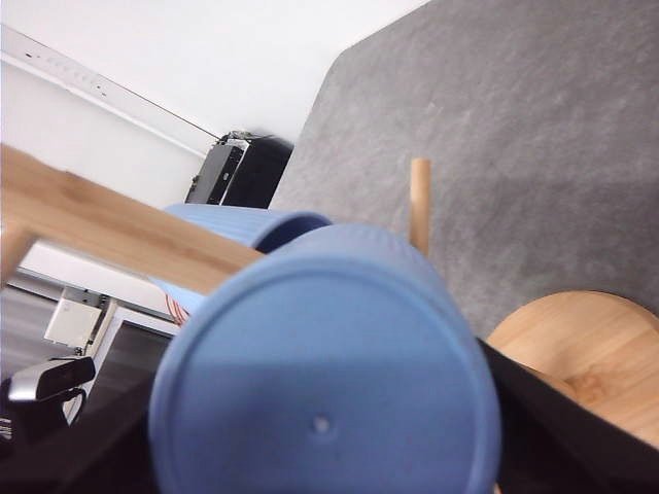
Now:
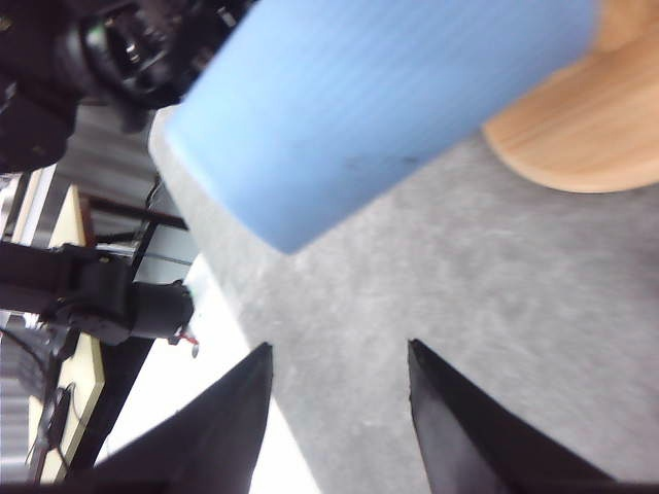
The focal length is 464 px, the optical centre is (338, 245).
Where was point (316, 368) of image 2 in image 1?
out of view
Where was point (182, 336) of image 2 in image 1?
out of view
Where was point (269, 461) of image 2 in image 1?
out of view
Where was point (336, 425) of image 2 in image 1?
out of view
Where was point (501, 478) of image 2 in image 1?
on the gripper
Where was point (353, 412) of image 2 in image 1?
out of view
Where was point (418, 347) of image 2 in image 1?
on the gripper
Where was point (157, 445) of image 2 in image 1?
on the gripper
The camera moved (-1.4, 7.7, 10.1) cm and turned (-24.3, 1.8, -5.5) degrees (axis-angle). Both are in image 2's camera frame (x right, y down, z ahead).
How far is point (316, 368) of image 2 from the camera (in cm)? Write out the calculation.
Same point in image 1: out of view, so can't triangulate
Depth by eye ≈ 34.8 cm
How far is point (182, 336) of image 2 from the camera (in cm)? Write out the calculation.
Same point in image 1: out of view, so can't triangulate
Depth by eye ≈ 54.5 cm
